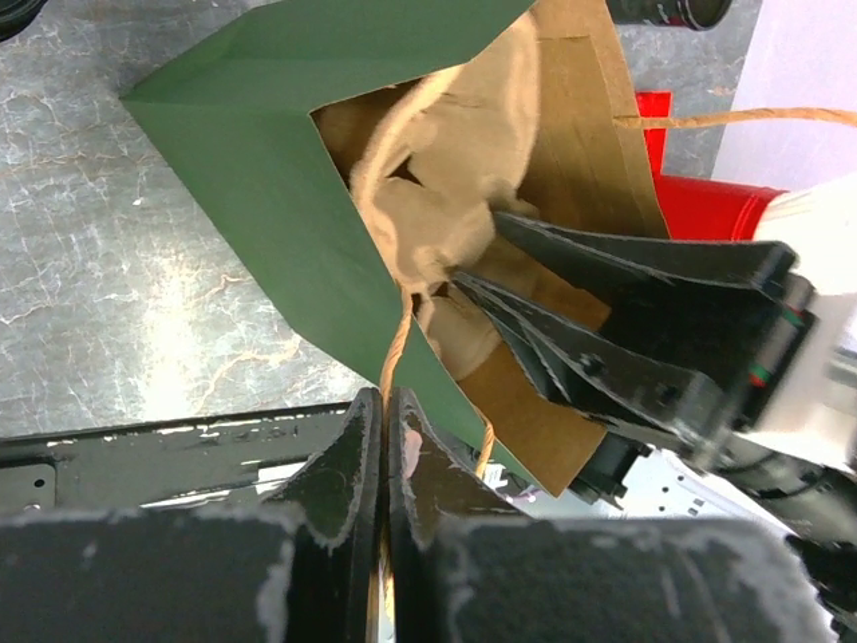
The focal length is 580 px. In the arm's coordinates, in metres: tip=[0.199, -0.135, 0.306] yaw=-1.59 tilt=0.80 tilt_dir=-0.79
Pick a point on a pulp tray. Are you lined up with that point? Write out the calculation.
Pulp tray: at (419, 201)
Going straight down, the gripper lands at: (125, 228)
Error right in the image ≈ 0.091 m
Error up in the image ≈ 0.031 m
Image right, in the arm's axes = (cos(yaw), sin(yaw)) = (cos(-1.59), sin(-1.59)) = (-0.019, -1.000)
Image up, in the arm's axes = (-sin(yaw), cos(yaw)) = (1.000, -0.019)
Move = error right × image right + error up × image up = 0.091 × (-0.019, -1.000) + 0.031 × (1.000, -0.019) = (0.029, -0.092) m
Target = tip + move = (0.199, -0.135) + (0.029, -0.092) = (0.228, -0.227) m
Distance to move = √(0.029² + (-0.092)²) = 0.096 m
Lined up (within 0.02 m)? 0.096 ≥ 0.02, so no
